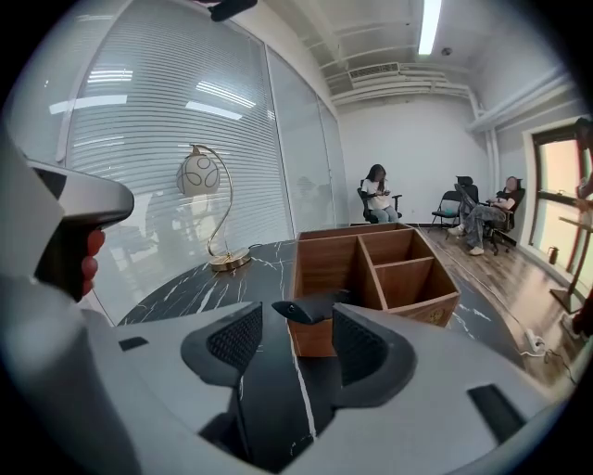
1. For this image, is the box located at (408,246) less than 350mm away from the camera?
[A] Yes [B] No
[A] Yes
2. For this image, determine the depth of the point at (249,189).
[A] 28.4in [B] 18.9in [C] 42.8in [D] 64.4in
[A] 28.4in
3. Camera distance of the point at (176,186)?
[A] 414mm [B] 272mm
[A] 414mm
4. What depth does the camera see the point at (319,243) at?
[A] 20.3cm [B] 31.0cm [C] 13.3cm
[A] 20.3cm
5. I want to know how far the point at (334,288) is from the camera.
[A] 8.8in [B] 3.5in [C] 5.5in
[A] 8.8in
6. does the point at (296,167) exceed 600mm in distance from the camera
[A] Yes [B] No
[A] Yes
